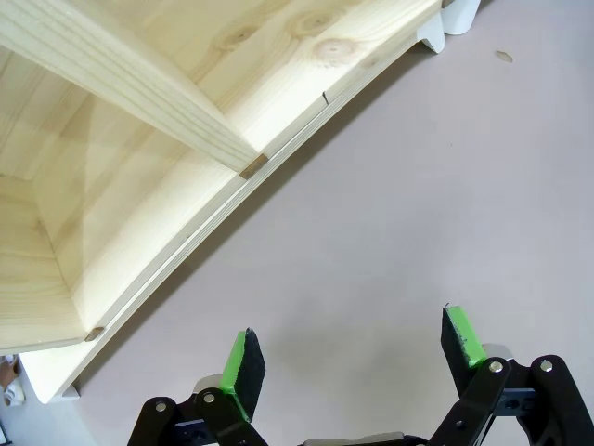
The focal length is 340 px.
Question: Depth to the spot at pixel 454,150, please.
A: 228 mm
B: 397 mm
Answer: A

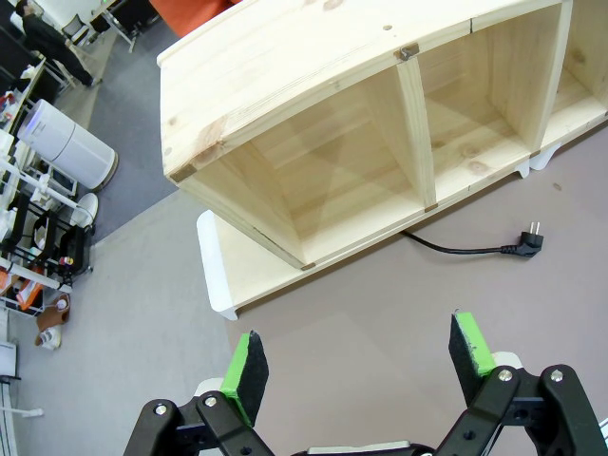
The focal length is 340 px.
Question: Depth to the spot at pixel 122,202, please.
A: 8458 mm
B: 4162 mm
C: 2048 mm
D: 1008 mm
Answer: C

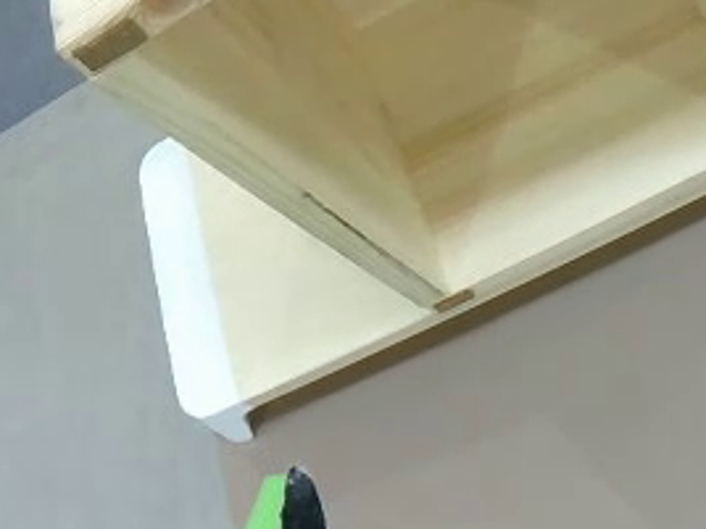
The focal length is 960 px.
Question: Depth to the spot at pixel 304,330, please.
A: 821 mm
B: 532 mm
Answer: B

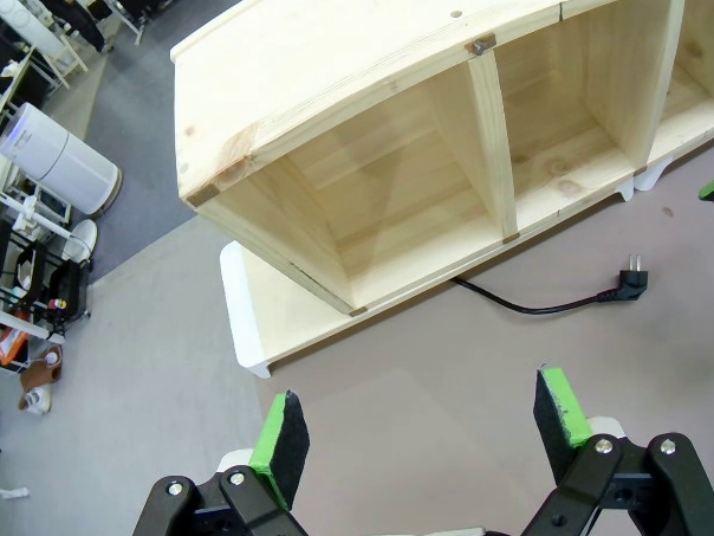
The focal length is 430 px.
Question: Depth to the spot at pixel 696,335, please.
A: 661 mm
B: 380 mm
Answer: B

